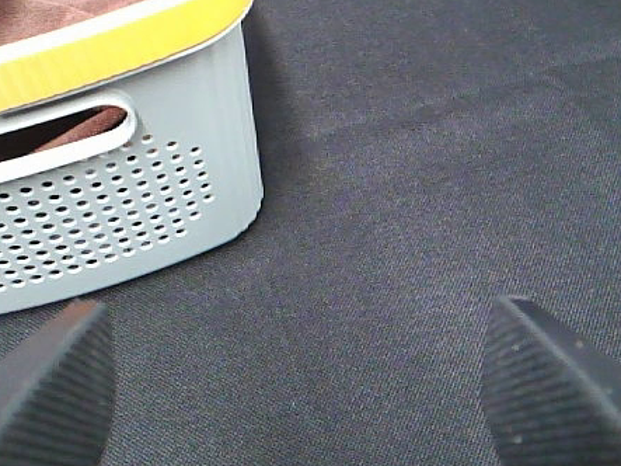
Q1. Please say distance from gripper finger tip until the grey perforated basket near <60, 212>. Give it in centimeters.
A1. My estimate: 25.9 cm.

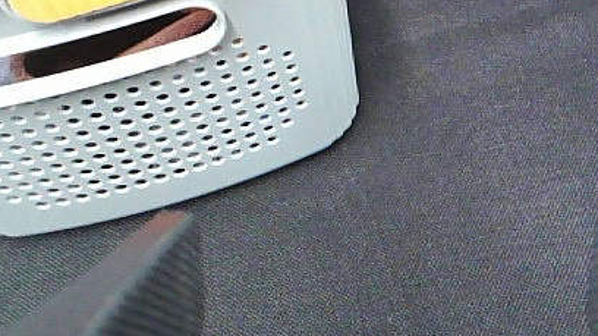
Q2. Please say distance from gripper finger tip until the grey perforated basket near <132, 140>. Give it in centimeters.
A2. My estimate: 26.9 cm.

